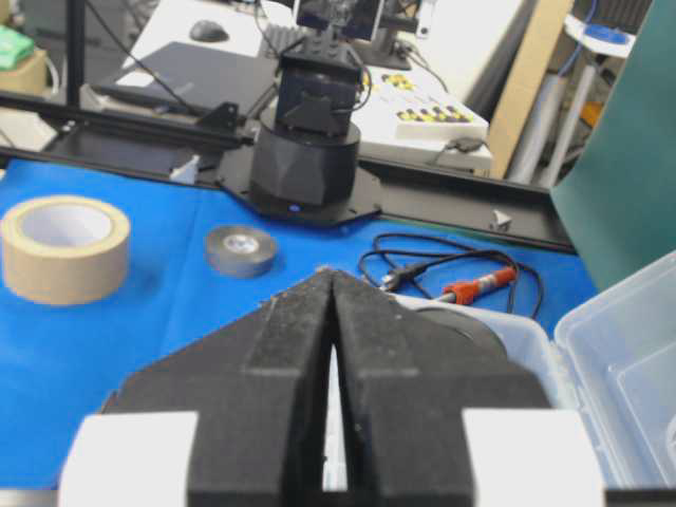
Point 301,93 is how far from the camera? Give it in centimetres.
72 centimetres or so.
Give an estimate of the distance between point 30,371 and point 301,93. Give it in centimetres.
About 38 centimetres apart.
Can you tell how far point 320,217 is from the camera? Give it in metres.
It's roughly 0.75 metres from the lens.
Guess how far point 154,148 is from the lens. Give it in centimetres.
88 centimetres or so.
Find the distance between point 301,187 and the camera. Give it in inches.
The camera is 30 inches from point 301,187.
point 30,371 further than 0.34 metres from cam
yes
